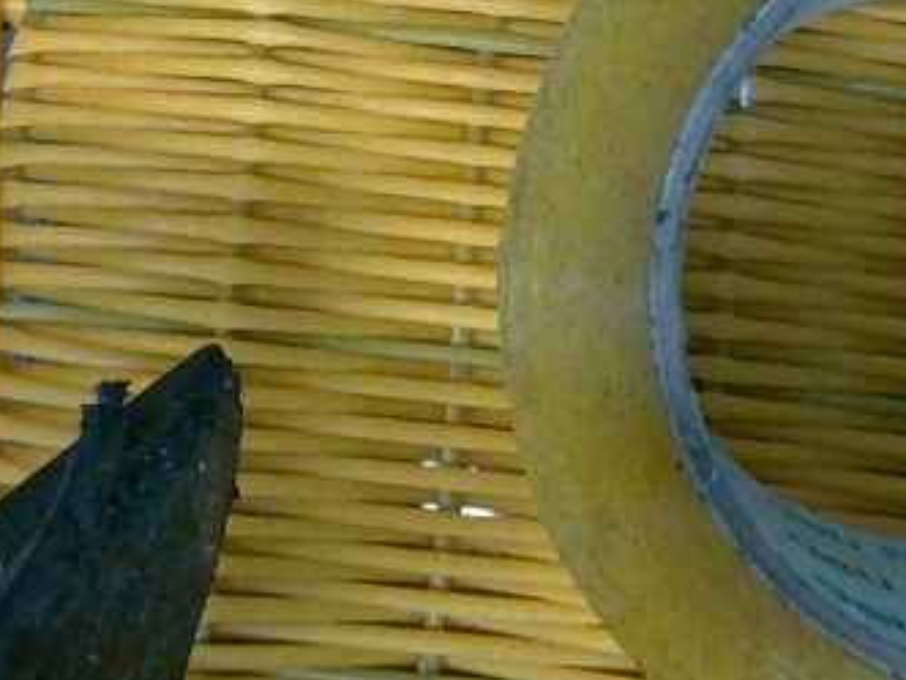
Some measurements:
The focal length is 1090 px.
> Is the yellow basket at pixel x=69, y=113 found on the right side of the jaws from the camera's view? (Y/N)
N.
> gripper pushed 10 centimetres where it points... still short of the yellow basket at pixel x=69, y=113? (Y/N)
N.
